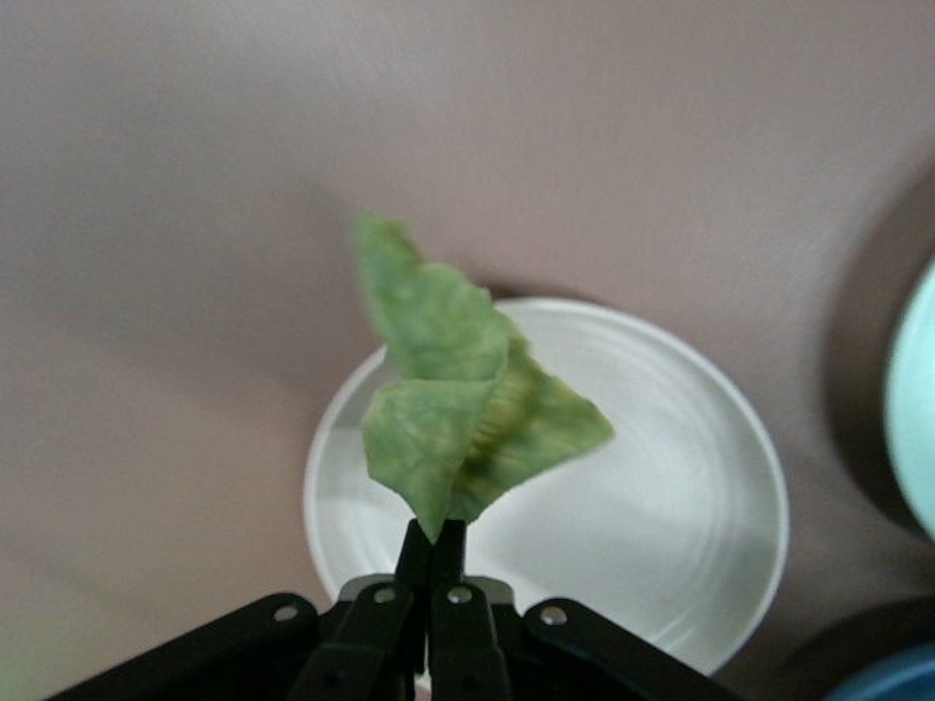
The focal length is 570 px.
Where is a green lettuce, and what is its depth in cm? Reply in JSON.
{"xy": [475, 419], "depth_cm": 14.1}
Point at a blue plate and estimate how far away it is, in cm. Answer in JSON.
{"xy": [903, 678], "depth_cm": 23.6}
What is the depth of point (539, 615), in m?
0.110
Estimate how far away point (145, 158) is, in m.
0.241
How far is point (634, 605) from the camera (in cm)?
25.7
